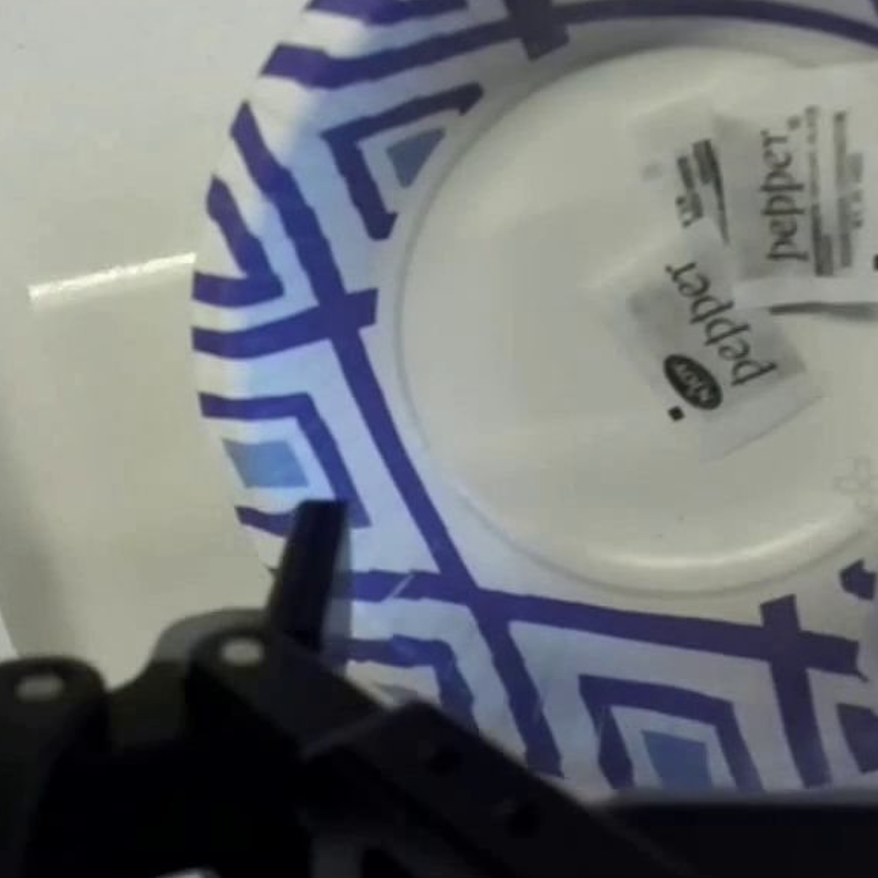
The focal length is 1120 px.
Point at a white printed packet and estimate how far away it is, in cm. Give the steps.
Location: (712, 355)
Opposite edges: (648, 252), (762, 434)
Size in the image = √((762 − 648)² + (434 − 252)²) = 215 px
Actual size ≈ 3.8 cm
Distance from the camera = focal length × actual size ÷ size in the image = 1120 × 3.8 ÷ 215 = 19.8 cm
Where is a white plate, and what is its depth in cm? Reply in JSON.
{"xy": [617, 585], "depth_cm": 21.0}
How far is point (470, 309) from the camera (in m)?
0.202
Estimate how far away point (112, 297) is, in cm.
21.8
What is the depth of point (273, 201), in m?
0.168
